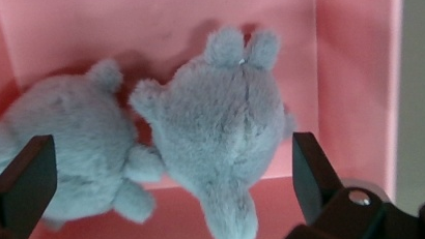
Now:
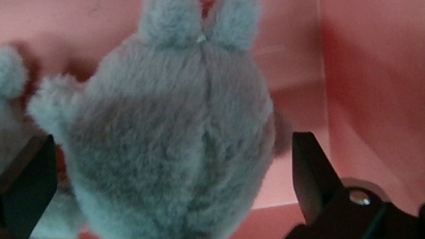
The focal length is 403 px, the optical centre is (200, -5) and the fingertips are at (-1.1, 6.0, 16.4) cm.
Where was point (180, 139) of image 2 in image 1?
[232, 121]
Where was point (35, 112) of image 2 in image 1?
[134, 102]
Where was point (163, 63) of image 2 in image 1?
[220, 76]
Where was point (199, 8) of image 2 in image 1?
[243, 43]
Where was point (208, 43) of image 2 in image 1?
[246, 64]
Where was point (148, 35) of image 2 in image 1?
[211, 59]
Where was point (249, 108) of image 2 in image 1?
[270, 105]
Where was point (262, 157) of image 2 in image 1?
[276, 136]
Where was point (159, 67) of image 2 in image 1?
[218, 79]
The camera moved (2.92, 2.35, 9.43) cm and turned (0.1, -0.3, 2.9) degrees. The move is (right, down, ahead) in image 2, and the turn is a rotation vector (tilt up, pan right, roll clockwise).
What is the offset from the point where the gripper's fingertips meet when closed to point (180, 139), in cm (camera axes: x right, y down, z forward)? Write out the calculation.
Match in image 1: (232, 121)
Lens distortion: small
Without the rotation = (232, 121) rotated by (-0.1, 0.3, -2.9) degrees = (241, 120)
Shift in x = 241 - 180 = 61 px
Pixels from centre = 241 - 200 = 41 px
Depth = (focal length * move right - pixels from centre * move ahead) / shift = (403 * 2.92 - 41 * 9.43) / 61 = (1176.76 - 386.63) / 61 = 790.13 / 61 = 13.0 cm
Right of the camera = (x - centre x) * depth / focal length = (180 - 200) * 13.0 / 403 = -0.6 cm
Down from the camera = (y - centre y) * depth / focal length = (139 - (-5)) * 13.0 / 403 = 4.6 cm
Offset = (right, down, depth) - fingertips = (-0.6, 4.6, 13.0) - (-1.1, 6.0, 16.4) = (0.5, -1.4, -3.4) cm
If I closed now, would that point be between the fingertips? maybe
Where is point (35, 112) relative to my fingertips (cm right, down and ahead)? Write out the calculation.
Match in image 1: (134, 102)
Lens distortion: small
Without the rotation = (134, 102) rotated by (-0.1, 0.3, -2.9) degrees = (142, 106)
Shift in x = 142 - 35 = 107 px
Pixels from centre = 142 - 200 = -58 px
Depth = (focal length * move right - pixels from centre * move ahead) / shift = (403 * 2.92 - (-58) * 9.43) / 107 = (1176.76 - (-546.94)) / 107 = 1723.7 / 107 = 16.1 cm
Right of the camera = (x - centre x) * depth / focal length = (35 - 200) * 16.1 / 403 = -6.6 cm
Down from the camera = (y - centre y) * depth / focal length = (112 - (-5)) * 16.1 / 403 = 4.7 cm
Offset = (right, down, depth) - fingertips = (-6.6, 4.7, 16.1) - (-1.1, 6.0, 16.4) = (-5.5, -1.3, -0.3) cm
If I closed now, would that point be between the fingertips? no
